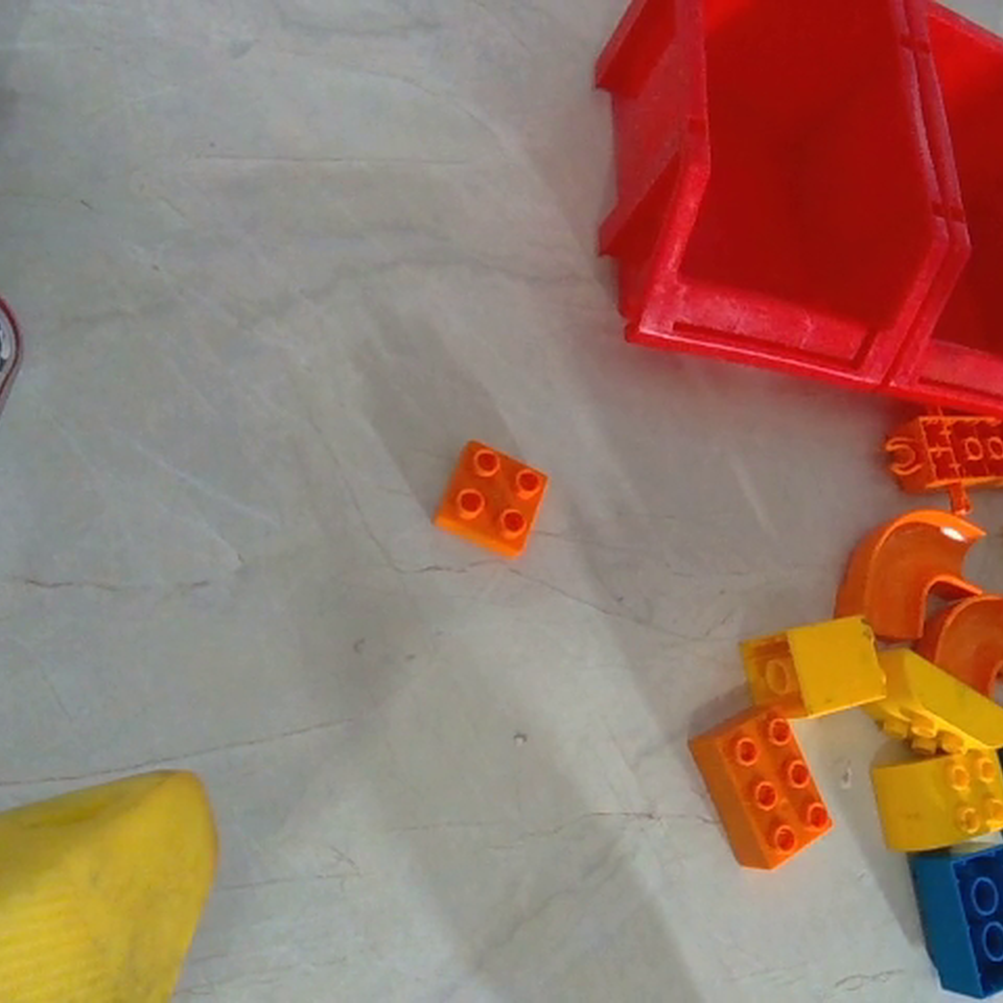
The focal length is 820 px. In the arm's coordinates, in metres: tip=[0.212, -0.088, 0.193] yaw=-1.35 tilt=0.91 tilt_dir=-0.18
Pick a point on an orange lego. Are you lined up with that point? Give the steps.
Orange lego: at (494, 496)
Where the gripper would land, going straight down: (347, 816)
Error right in the image ≈ 0.035 m
Error up in the image ≈ 0.103 m
Image right, in the arm's axes = (cos(yaw), sin(yaw)) = (cos(-1.35), sin(-1.35)) = (0.219, -0.976)
Image up, in the arm's axes = (-sin(yaw), cos(yaw)) = (0.976, 0.219)
Move = error right * image right + error up * image up = 0.035 * (0.219, -0.976) + 0.103 * (0.976, 0.219) = (0.108, -0.012) m
Target = tip + move = (0.212, -0.088) + (0.108, -0.012) = (0.320, -0.100) m
Length of the move = sqrt(0.108^2 + (-0.012)^2) = 0.109 m
Lined up (within 0.02 m)? 0.109 >= 0.02, so no
